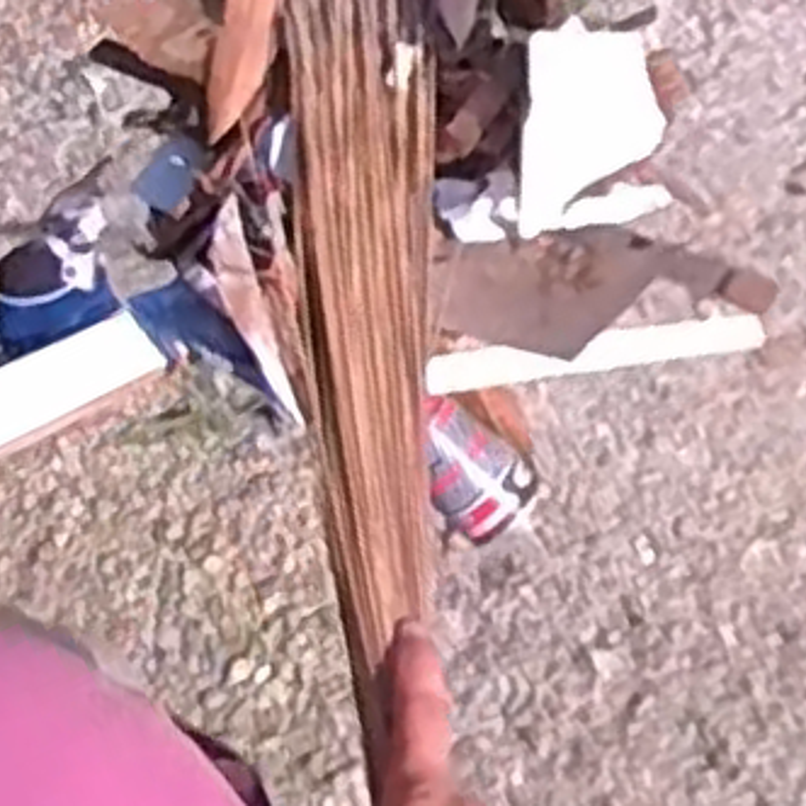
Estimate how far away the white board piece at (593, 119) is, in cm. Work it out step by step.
Edges: (553, 30), (553, 229)
Actual size: about 9.4 cm
Size in the image = 229 - 30 = 199 px
Focal length: about 1500 px
Depth = focal length * actual size / size in the image = 1500 * 9.4 / 199 = 70.9 cm
